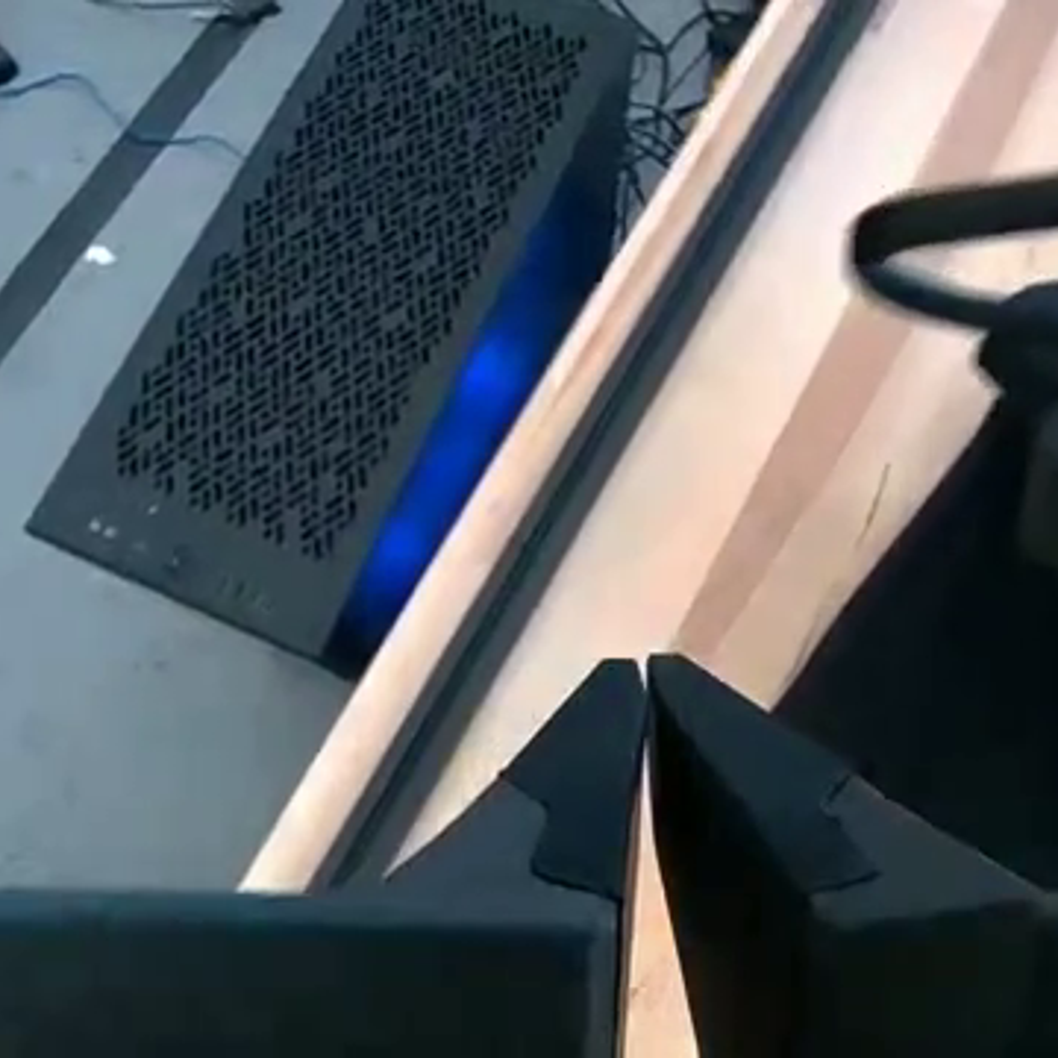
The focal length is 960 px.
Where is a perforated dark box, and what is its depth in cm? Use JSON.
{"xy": [433, 160], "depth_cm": 77.0}
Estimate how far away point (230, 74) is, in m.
1.46
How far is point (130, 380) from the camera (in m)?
0.72
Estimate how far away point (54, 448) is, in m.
1.30
